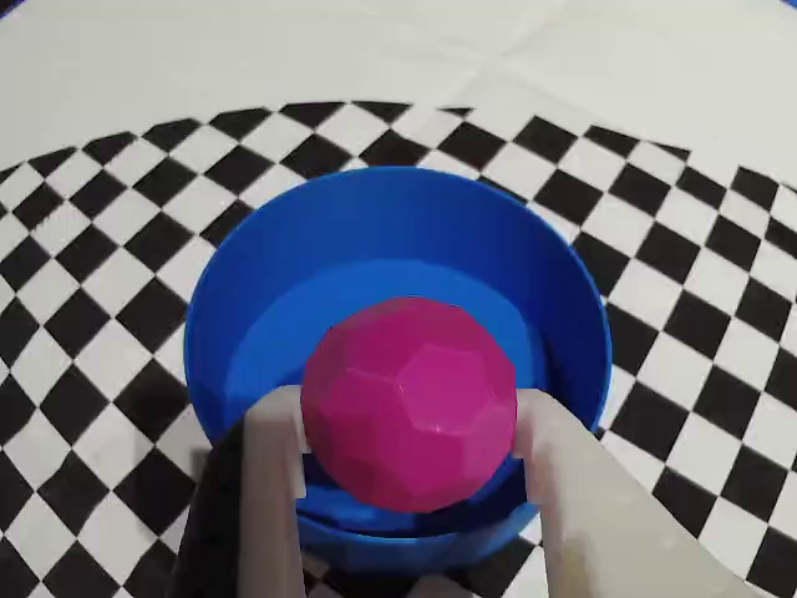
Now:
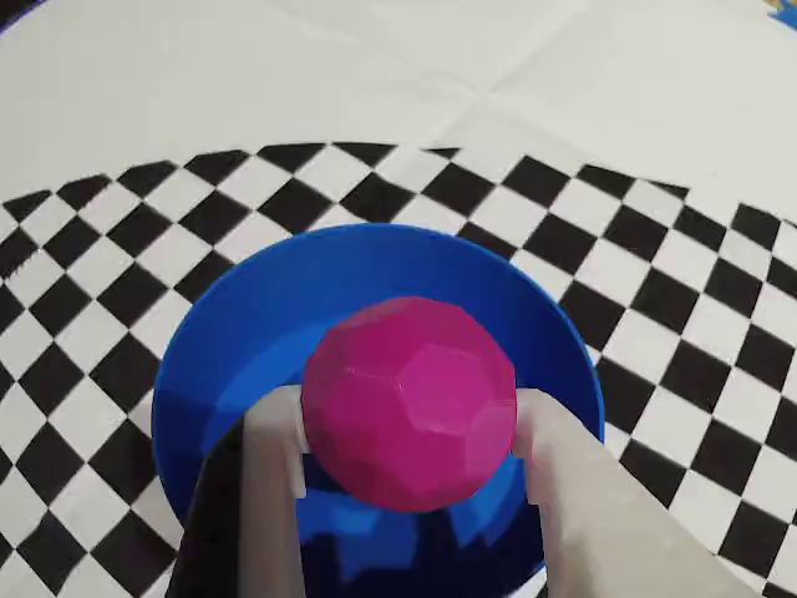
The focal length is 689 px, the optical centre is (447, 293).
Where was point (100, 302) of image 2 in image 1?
[126, 249]
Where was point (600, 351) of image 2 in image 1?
[607, 298]
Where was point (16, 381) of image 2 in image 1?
[42, 326]
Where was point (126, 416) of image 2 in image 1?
[151, 356]
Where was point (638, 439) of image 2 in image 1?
[642, 381]
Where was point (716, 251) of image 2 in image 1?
[717, 209]
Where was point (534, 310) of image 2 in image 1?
[546, 252]
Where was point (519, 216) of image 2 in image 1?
[530, 171]
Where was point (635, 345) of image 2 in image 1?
[640, 293]
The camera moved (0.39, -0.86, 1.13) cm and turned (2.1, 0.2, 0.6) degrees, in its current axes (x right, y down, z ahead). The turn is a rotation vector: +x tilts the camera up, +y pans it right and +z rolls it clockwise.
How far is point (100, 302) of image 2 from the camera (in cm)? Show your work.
In image 1: (126, 249)
Lens distortion: too large to triangulate
Depth ≈ 19.6 cm
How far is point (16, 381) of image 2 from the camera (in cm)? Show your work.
In image 1: (42, 326)
Lens distortion: too large to triangulate
Depth ≈ 17.5 cm
